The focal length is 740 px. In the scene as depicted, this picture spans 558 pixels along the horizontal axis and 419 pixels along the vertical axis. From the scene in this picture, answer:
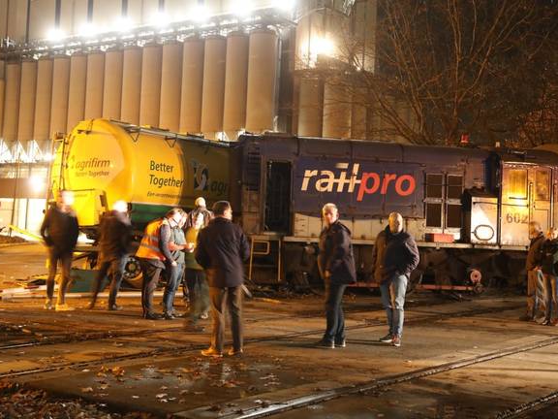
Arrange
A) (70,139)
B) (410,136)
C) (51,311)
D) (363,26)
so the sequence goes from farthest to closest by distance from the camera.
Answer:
1. (363,26)
2. (410,136)
3. (70,139)
4. (51,311)

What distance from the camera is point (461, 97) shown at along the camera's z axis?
23.9 metres

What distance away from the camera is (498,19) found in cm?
2360

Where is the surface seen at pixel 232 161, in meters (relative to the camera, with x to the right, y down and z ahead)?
(-1.12, -1.14, 17.48)

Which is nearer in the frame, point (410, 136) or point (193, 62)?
point (410, 136)

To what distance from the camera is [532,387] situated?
24.7 ft

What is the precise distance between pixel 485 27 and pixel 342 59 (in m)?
5.16

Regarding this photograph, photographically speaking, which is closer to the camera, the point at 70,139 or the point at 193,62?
the point at 70,139

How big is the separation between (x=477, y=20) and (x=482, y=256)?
31.5 feet

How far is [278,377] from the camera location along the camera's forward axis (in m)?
7.56

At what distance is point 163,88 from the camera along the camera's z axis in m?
41.3

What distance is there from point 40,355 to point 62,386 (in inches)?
68.2

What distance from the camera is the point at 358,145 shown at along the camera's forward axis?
1723cm

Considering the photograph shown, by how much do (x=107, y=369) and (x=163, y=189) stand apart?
30.3 ft

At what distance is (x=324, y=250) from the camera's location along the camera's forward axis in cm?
969

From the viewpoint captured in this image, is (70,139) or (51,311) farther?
(70,139)

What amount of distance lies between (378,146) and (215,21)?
24.0m

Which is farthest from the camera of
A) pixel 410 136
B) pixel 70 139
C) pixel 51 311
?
pixel 410 136

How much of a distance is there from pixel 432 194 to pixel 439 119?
8.29 meters

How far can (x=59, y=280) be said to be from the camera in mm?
12650

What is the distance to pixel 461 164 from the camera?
704 inches

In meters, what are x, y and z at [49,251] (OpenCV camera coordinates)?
(-3.80, 0.70, 12.25)

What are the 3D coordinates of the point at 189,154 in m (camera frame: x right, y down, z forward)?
(-2.11, -1.29, 17.32)
